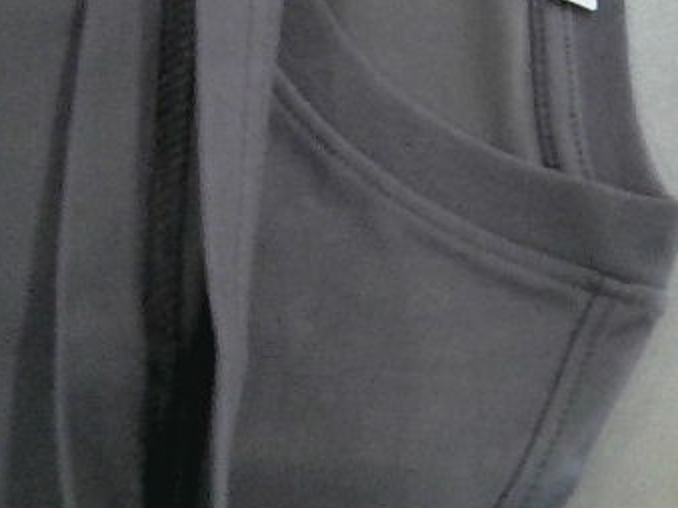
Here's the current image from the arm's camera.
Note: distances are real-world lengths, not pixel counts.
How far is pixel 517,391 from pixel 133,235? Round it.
3 in

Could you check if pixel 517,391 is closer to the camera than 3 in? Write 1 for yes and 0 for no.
0

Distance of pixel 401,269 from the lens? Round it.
7 in

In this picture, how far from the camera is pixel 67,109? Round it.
7 in

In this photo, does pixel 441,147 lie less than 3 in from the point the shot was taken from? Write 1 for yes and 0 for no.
0

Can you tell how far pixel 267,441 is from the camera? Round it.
7 in

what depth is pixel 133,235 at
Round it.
7 in

